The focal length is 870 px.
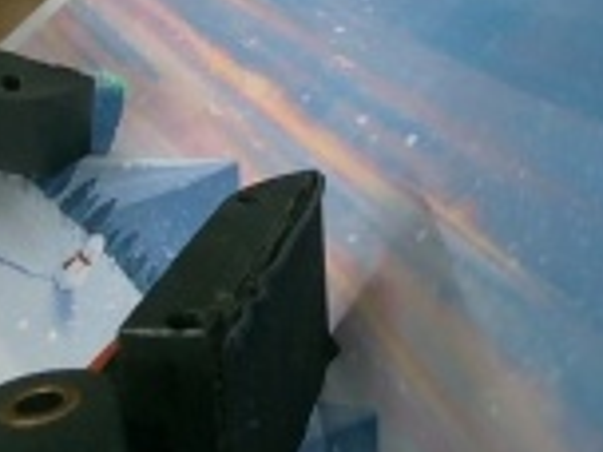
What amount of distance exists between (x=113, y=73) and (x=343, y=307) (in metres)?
0.088

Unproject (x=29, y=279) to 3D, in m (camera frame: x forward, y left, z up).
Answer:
(0.159, 0.044, -0.009)

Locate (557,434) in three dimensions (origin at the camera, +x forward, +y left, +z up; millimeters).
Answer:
(83, -25, -21)

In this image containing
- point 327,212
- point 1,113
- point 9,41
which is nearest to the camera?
point 327,212

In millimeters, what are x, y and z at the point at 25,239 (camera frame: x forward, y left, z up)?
(164, 46, -2)

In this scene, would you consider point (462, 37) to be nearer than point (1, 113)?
Yes

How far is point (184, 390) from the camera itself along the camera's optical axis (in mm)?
69

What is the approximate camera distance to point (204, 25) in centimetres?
16.7

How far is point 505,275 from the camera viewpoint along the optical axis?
9.3 centimetres

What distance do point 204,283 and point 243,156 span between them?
0.064 meters

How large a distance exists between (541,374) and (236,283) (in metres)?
0.033

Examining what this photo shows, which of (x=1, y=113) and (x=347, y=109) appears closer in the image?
(x=347, y=109)

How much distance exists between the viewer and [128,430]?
71mm

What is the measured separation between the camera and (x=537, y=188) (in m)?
0.095

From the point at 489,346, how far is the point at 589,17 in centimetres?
4.4

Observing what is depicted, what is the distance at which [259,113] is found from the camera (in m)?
0.143

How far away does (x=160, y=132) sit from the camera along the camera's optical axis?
0.157 meters

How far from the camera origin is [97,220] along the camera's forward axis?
0.517ft

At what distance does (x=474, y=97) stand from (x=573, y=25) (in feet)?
0.052

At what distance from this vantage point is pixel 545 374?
3.39 inches

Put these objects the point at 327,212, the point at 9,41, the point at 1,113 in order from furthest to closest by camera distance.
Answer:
the point at 9,41 > the point at 1,113 > the point at 327,212

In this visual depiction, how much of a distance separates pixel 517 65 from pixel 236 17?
0.070 m
